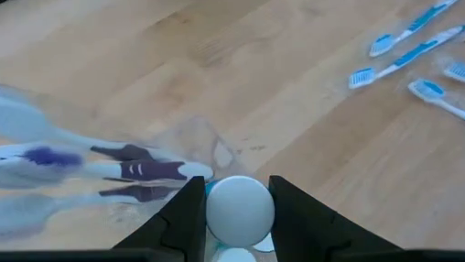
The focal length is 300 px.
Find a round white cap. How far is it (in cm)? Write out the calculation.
Pixel: (239, 201)
Opposite edges: (240, 176), (240, 246)
Apparent size = 246 − 176 = 70 px
Physical size ≈ 2.1 cm
Depth = focal length × physical size / apparent size = 300 × 2.1 / 70 = 9.0 cm
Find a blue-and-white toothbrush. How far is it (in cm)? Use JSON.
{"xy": [363, 77], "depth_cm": 31.1}
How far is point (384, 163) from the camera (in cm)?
28.3
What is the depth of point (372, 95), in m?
0.306
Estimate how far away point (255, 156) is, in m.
0.277
